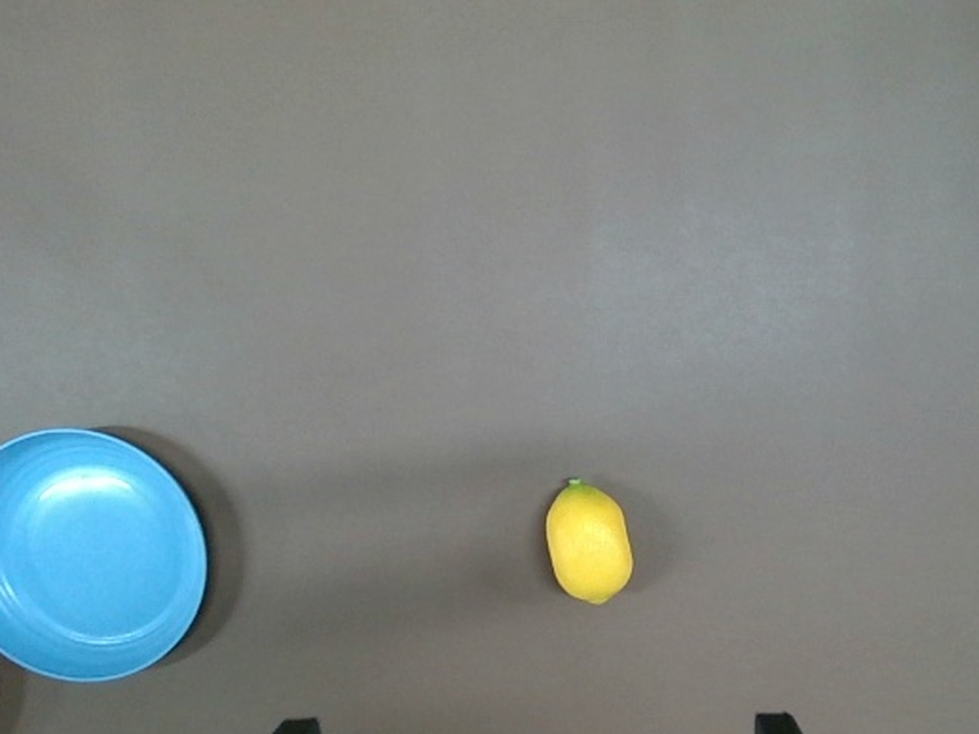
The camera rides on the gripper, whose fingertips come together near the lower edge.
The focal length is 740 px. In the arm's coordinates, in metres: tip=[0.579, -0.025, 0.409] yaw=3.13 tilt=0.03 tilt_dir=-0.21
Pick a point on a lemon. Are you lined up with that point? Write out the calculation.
Lemon: at (587, 526)
Where the gripper would land: (586, 477)
Offset right in the picture ≈ 0.001 m
Offset up in the picture ≈ -0.029 m
Picture right, in the arm's axes = (cos(yaw), sin(yaw)) = (cos(3.13), sin(3.13)) = (-1.000, 0.012)
Picture up, in the arm's axes = (-sin(yaw), cos(yaw)) = (-0.012, -1.000)
Move = offset right × picture right + offset up × picture up = 0.001 × (-1.000, 0.012) + (-0.029) × (-0.012, -1.000) = (-0.001, 0.029) m
Goal = tip + move = (0.579, -0.025) + (-0.001, 0.029) = (0.578, 0.004) m
Length of the move = √((-0.001)² + 0.029²) = 0.029 m
Lined up (within 0.02 m)? 0.029 ≥ 0.02, so no
